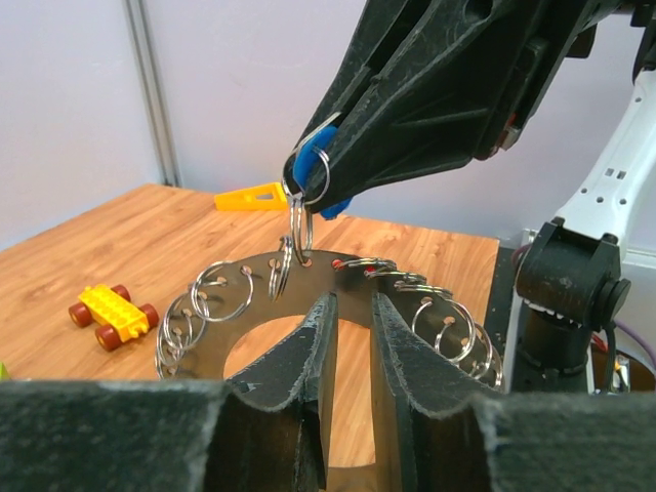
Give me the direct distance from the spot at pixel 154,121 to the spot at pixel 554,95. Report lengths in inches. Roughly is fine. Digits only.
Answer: 29
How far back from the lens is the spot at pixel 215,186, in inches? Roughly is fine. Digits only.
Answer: 37
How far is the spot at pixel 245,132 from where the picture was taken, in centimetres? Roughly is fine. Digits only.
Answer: 86
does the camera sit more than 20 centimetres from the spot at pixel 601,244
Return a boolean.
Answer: true
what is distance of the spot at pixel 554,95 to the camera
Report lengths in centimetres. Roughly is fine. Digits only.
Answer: 61
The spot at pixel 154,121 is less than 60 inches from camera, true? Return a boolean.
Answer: true
